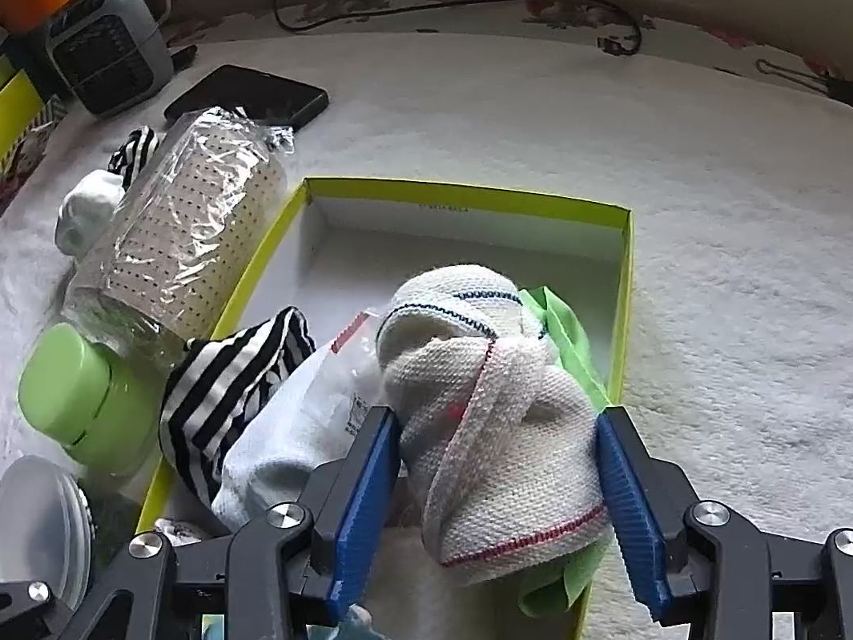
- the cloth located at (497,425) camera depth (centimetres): 10.2
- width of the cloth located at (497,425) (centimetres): 4.4
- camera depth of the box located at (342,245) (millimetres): 231
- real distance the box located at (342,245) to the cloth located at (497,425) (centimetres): 15.7
